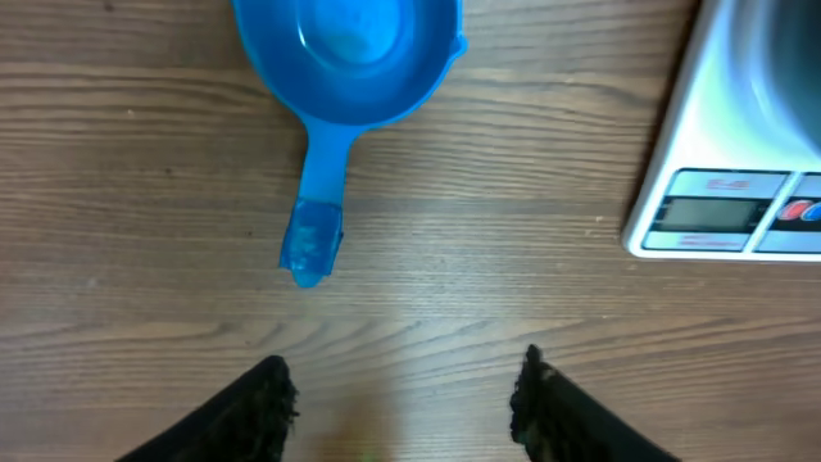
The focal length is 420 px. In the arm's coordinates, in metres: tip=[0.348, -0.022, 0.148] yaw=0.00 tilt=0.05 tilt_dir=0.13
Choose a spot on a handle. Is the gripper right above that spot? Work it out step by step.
Handle: at (326, 170)
Going straight down, the gripper lands at: (397, 170)
Offset right in the picture ≈ -0.033 m
Offset up in the picture ≈ 0.016 m
Picture right, in the arm's axes = (cos(yaw), sin(yaw)) = (cos(0.00), sin(0.00)) = (1.000, 0.000)
Picture up, in the arm's axes = (-sin(yaw), cos(yaw)) = (0.000, 1.000)
Move = offset right * picture right + offset up * picture up = -0.033 * (1.000, 0.000) + 0.016 * (0.000, 1.000) = (-0.033, 0.016) m
Target = tip + move = (0.348, -0.022) + (-0.033, 0.016) = (0.315, -0.006) m
Distance to move = sqrt((-0.033)^2 + 0.016^2) = 0.037 m
Lined up (within 0.02 m)? 0.037 >= 0.02, so no
